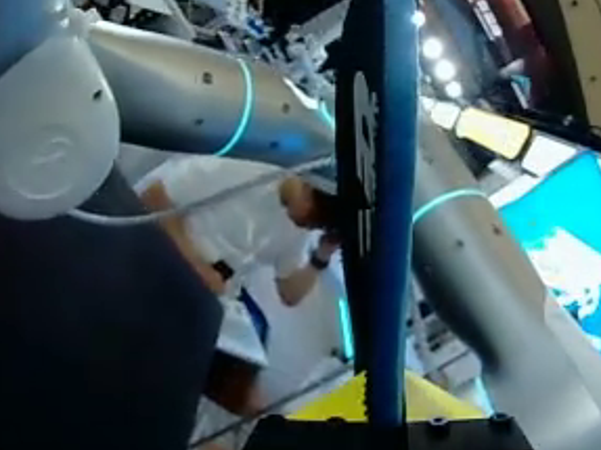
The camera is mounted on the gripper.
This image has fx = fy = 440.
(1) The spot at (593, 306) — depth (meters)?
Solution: It's 1.163m away.
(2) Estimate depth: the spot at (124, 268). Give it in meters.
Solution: That's 0.778m.
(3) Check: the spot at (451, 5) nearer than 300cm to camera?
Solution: no
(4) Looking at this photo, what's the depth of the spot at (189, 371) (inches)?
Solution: 30.5in, roughly.
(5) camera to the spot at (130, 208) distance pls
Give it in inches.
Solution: Roughly 35.8in.
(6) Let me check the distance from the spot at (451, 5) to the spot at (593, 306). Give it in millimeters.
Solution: Straight line: 5905mm.
